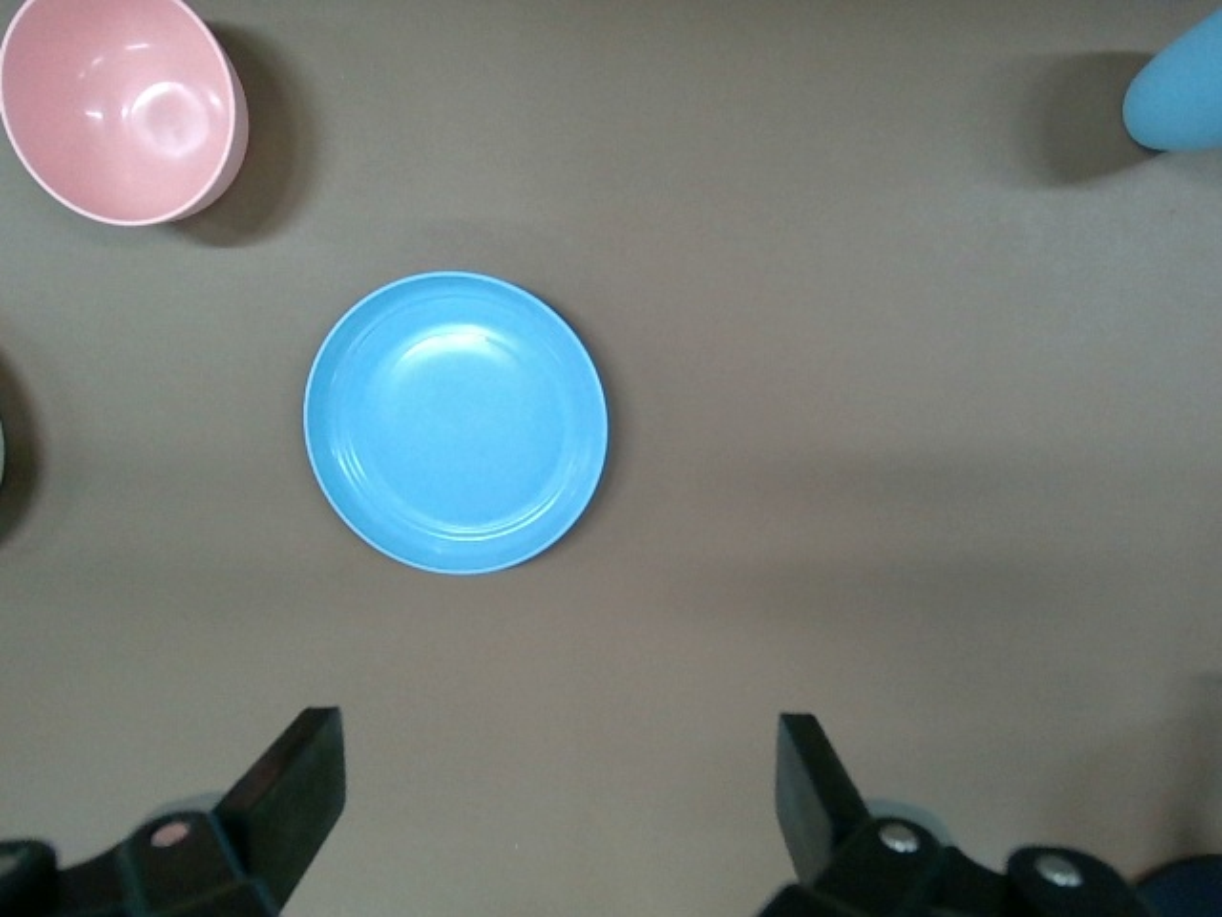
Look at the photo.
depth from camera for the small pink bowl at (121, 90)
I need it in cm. around 45.4 centimetres
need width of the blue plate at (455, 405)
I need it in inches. around 7.9 inches
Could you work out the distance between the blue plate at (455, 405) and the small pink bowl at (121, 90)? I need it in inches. around 11.0 inches
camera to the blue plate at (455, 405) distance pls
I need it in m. around 0.498 metres
